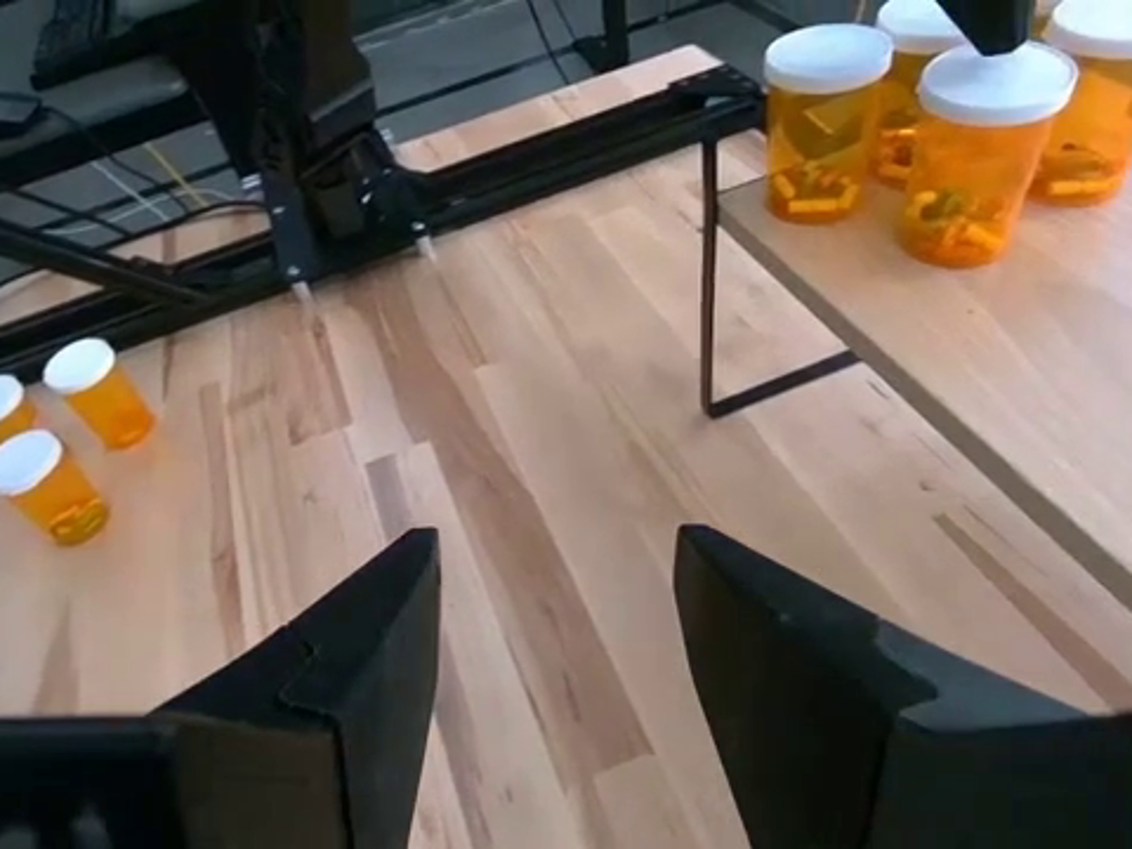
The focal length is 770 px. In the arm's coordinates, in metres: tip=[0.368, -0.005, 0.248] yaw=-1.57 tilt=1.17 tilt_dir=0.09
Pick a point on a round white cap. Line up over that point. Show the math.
Round white cap: pixel (20, 463)
Where the gripper would land: below the picture
Error right in the picture ≈ -0.338 m
Error up in the picture ≈ 0.238 m
Picture right, in the arm's axes = (cos(yaw), sin(yaw)) = (cos(-1.57), sin(-1.57)) = (0.001, -1.000)
Picture up, in the arm's axes = (-sin(yaw), cos(yaw)) = (1.000, 0.001)
Move = error right · picture right + error up · picture up = -0.338 · (0.001, -1.000) + 0.238 · (1.000, 0.001) = (0.238, 0.338) m
Goal = tip + move = (0.368, -0.005) + (0.238, 0.338) = (0.606, 0.333) m
Distance to move = √(0.238² + 0.338²) = 0.413 m
Lined up to begin with (within 0.02 m)? 0.413 ≥ 0.02, so no
